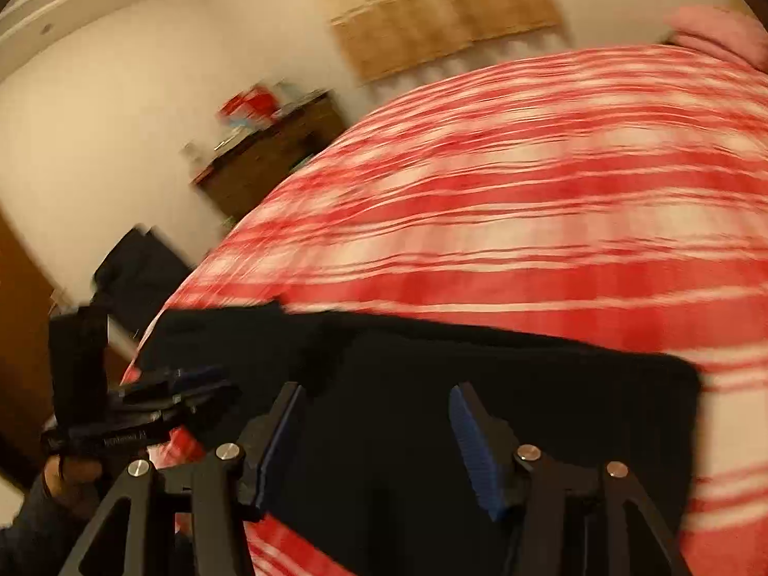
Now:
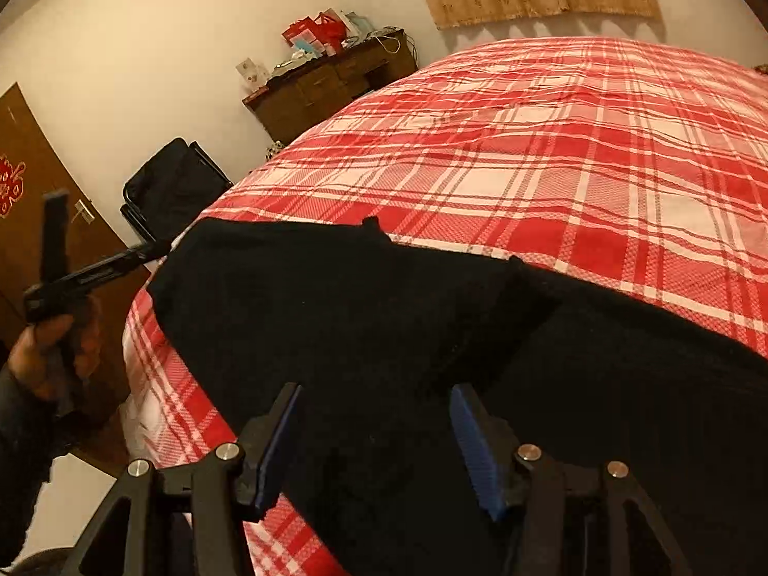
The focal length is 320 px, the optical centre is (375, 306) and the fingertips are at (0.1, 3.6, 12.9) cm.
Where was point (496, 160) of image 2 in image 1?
[371, 230]
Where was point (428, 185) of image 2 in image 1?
[323, 261]
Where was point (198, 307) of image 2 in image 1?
[170, 381]
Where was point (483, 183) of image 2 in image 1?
[359, 252]
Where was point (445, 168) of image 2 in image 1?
[335, 244]
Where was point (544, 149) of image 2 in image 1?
[404, 211]
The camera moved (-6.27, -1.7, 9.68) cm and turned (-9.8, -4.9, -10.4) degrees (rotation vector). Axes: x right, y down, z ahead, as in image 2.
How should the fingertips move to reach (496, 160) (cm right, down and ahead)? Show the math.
Same point in image 1: (371, 230)
Lens distortion: too large to triangulate
Depth ~ 24.4 cm
Right of the camera ~ 10.5 cm
Down from the camera ~ -12.7 cm
Offset = (right, down, depth) - fingertips = (10.5, -12.7, 24.4) - (0.1, 3.6, 12.9) = (10.4, -16.3, 11.5) cm
If I closed now, would that point be between the fingertips? no
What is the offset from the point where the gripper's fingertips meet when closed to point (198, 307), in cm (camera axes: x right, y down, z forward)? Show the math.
Same point in image 1: (170, 381)
Lens distortion: too large to triangulate
Depth ~ 25.3 cm
Right of the camera ~ -15.7 cm
Down from the camera ~ 0.1 cm
Offset = (right, down, depth) - fingertips = (-15.7, 0.1, 25.3) - (0.1, 3.6, 12.9) = (-15.8, -3.5, 12.4) cm
If I closed now, would that point be between the fingertips? no
